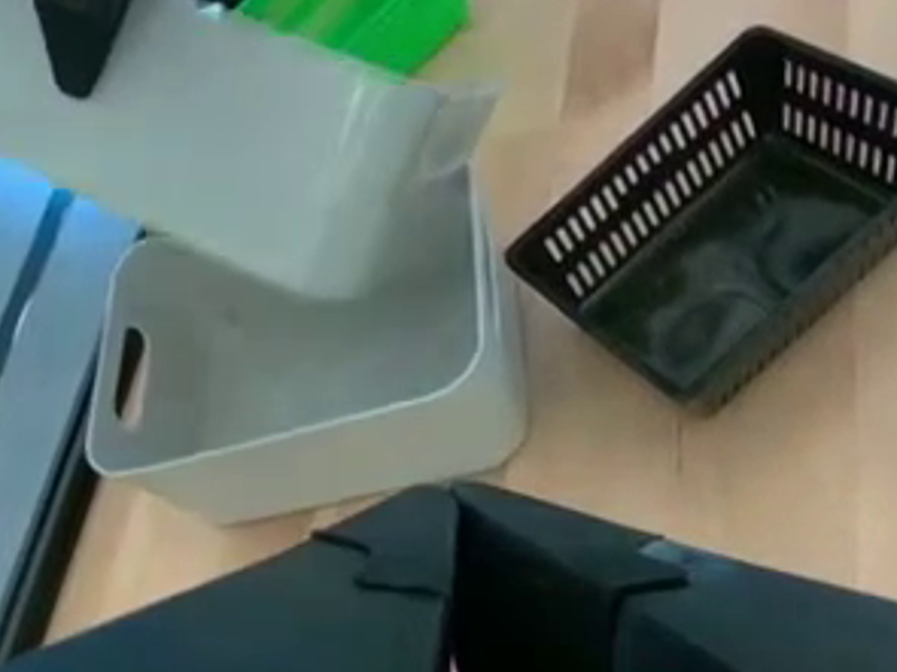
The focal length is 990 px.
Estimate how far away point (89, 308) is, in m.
1.872
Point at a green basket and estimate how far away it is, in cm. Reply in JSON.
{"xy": [396, 25], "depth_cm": 56.6}
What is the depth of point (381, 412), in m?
0.390
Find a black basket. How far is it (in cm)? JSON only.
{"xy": [776, 177], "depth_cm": 44.7}
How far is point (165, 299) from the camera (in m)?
0.476
